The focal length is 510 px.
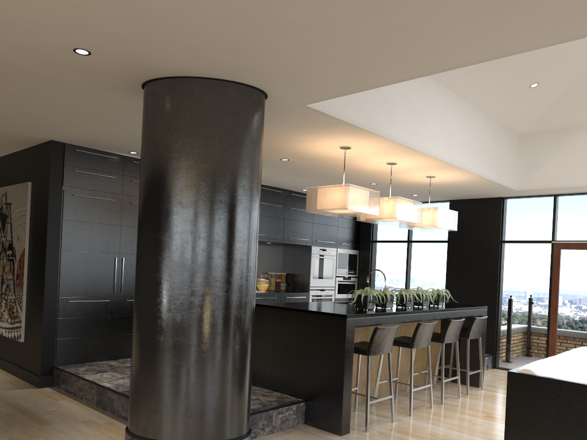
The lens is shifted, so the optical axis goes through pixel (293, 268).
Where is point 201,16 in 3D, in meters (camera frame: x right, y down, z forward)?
(-0.47, -1.30, 2.61)

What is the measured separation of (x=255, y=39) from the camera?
9.36ft

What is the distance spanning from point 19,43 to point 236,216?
5.51 ft

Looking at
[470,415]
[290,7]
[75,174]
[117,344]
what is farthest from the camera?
[117,344]

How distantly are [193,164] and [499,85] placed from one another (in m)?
4.09

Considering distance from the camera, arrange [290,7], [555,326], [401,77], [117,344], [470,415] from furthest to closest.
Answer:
1. [555,326]
2. [117,344]
3. [470,415]
4. [401,77]
5. [290,7]

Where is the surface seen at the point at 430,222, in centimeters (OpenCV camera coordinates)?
(171, -58, 632)

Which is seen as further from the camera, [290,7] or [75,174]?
[75,174]

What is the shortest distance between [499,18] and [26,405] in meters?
5.04

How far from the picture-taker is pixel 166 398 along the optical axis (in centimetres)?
349

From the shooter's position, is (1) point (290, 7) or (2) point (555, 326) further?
(2) point (555, 326)

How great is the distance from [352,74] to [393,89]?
1.75 metres

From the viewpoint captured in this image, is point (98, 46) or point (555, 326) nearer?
point (98, 46)

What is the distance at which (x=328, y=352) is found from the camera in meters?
4.57

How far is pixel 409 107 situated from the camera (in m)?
5.10

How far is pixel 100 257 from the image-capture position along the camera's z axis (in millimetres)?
6003

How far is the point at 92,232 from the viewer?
5.91 m

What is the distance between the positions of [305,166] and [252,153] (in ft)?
9.21

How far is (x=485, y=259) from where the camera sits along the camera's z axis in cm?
818

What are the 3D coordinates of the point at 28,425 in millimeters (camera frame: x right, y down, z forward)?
(-2272, 1346, 4337)

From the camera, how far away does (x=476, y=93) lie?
19.4 ft

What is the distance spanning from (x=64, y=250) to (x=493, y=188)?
5.79 metres

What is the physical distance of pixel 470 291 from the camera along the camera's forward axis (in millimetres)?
8330
